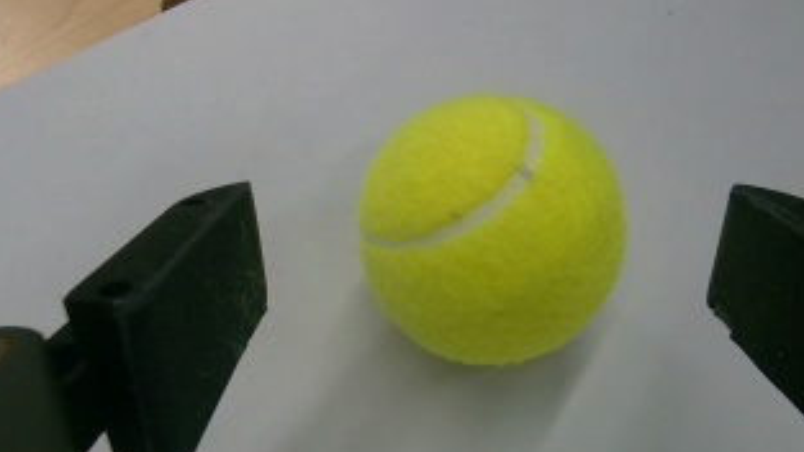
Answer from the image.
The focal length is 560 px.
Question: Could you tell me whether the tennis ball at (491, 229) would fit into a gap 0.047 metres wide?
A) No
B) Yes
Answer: A) No

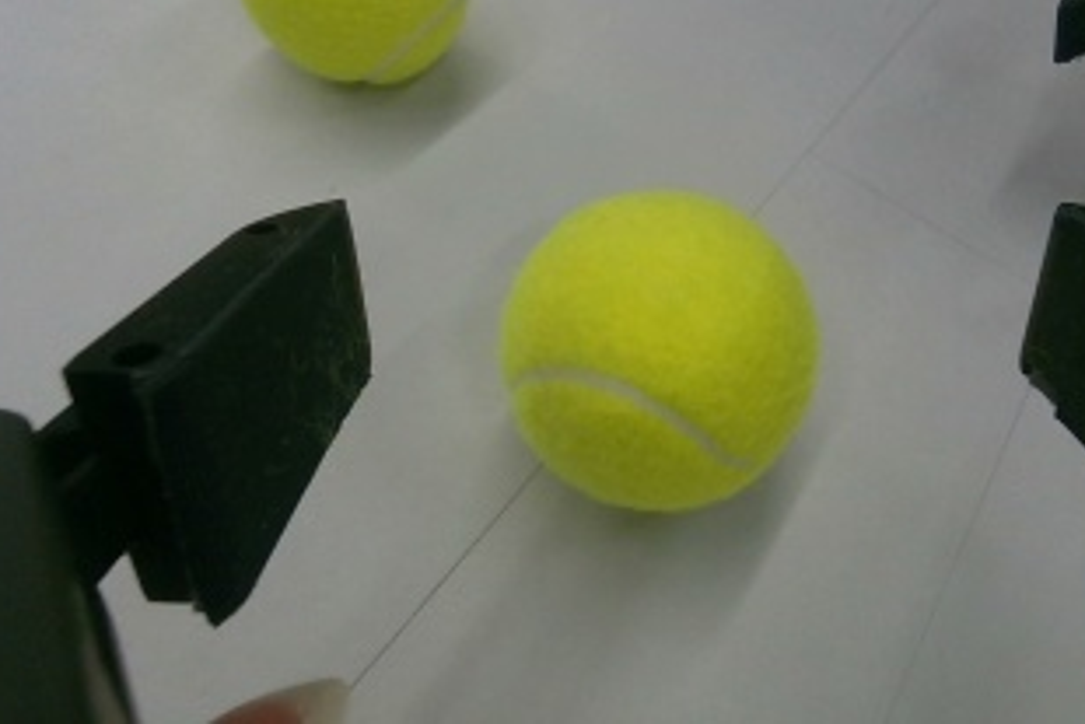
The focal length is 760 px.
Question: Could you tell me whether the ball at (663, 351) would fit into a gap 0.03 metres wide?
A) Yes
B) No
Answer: B) No

